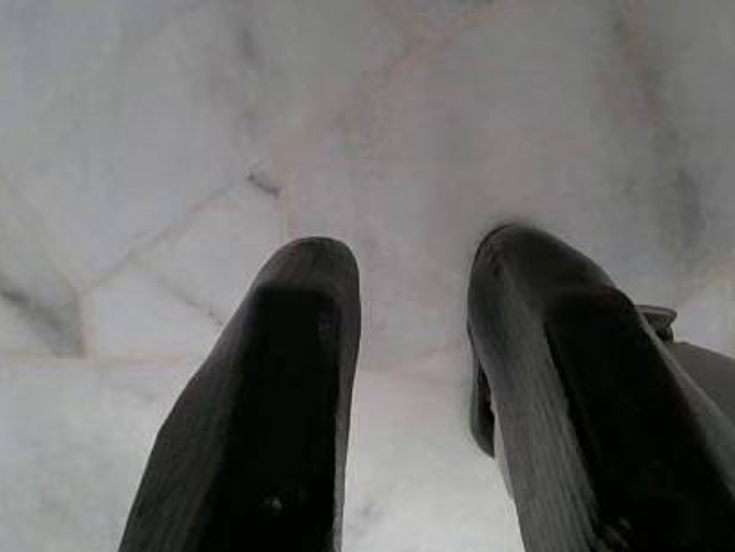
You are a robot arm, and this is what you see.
- Along the viewing direction, how far away is the surface at x=481, y=179, in centimetres? Round it.
- about 65 cm
- What's the range from the camera to the surface at x=111, y=285, in centimetres? Round it.
- about 69 cm
- I'd like to know the distance between the surface at x=674, y=289 and the surface at x=111, y=285. (Unit: centimetres) Round it.
- about 51 cm
- Where along the depth axis is the surface at x=717, y=13, counting from the camera, in centimetres? Round it.
- about 63 cm
- Estimate how far from the lens the surface at x=0, y=309 is. (Unit: centimetres) Round it.
- about 70 cm
- Tell me if the surface at x=46, y=251 is beyond 200 cm from the camera.
- no
